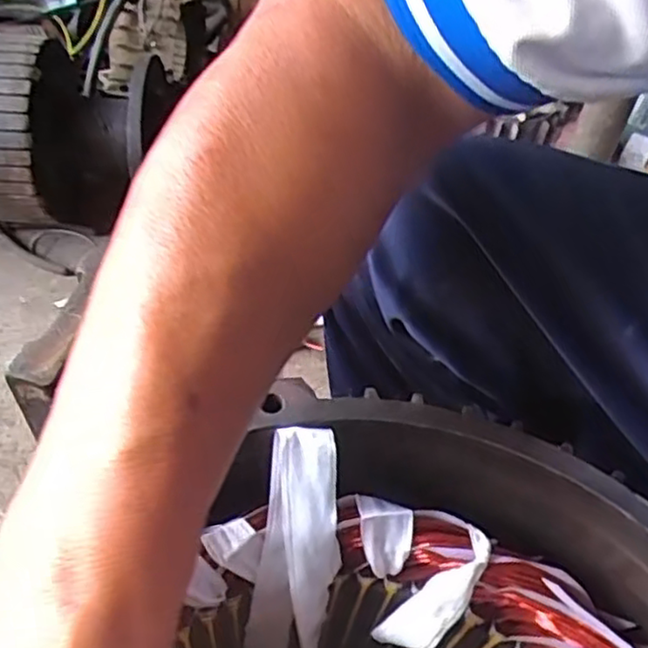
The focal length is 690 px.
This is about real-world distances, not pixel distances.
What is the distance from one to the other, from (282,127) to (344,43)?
0.038 meters

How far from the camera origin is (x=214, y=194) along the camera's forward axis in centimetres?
21.9

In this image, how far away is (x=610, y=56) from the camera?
0.764 ft

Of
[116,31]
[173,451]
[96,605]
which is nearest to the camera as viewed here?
[96,605]

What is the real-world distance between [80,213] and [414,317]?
70.8cm

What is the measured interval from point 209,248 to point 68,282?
0.794 metres

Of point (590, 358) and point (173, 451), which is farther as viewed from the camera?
point (590, 358)

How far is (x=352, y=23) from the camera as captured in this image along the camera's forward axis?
24.1 cm

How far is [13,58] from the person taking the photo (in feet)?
2.802

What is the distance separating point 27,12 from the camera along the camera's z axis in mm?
1213

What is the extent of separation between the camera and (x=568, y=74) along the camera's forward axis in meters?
0.235

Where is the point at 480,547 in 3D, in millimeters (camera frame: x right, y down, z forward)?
(74, 106, 325)

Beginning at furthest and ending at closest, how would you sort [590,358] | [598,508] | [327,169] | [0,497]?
[0,497] → [590,358] → [598,508] → [327,169]

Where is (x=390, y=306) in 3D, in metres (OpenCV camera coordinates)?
(0.035, -0.009, 0.372)

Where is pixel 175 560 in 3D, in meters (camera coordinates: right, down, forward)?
(-0.040, 0.064, 0.181)

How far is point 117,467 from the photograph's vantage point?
17.8cm

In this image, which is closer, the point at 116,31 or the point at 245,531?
the point at 245,531

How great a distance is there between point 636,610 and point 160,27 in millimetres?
985

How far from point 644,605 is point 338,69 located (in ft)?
0.873

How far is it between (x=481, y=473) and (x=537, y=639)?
8.5 cm

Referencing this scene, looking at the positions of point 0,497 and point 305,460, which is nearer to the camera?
point 305,460

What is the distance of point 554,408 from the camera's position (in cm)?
44.3

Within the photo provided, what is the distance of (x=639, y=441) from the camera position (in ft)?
1.224
